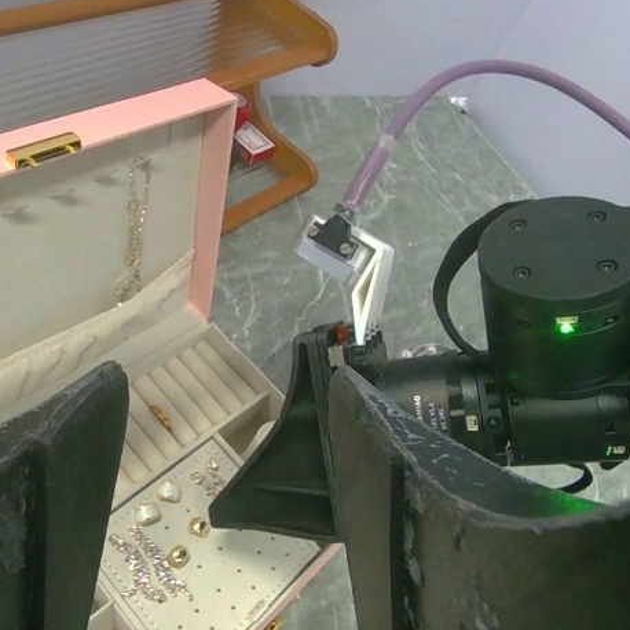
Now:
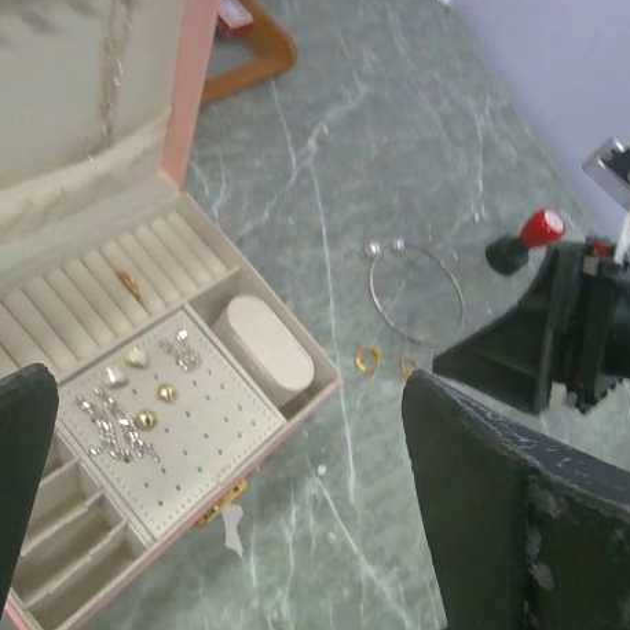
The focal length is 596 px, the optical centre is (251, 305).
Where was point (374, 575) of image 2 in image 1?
out of view
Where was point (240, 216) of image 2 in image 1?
[270, 334]
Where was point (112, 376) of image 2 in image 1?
[145, 513]
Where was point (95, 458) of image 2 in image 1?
[129, 600]
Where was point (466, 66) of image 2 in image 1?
[486, 165]
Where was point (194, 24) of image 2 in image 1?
[209, 177]
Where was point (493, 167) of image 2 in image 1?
hidden
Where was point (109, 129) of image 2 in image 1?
[136, 276]
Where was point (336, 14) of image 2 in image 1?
[354, 129]
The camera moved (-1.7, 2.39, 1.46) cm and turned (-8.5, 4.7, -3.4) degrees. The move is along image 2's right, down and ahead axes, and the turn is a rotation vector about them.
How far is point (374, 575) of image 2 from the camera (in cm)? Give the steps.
Match in image 1: out of view, so can't triangulate
Estimated depth ≈ 41.9 cm
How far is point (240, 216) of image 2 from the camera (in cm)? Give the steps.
Match in image 1: (270, 334)
Lens distortion: small
Corrected for the turn = (270, 334) rotated by (8.5, -4.7, 3.4) degrees = (222, 245)
Parallax in y = 245 - 216 = 29 px
Pixels from centre = 245 - 305 = -60 px
Depth = (focal length · move down - pixels from centre · move ahead) / parallax = (596 · 2.39 - (-60) · 1.46) / 29 = (1424.44 - (-87.6)) / 29 = 1512.04 / 29 = 52.1 cm
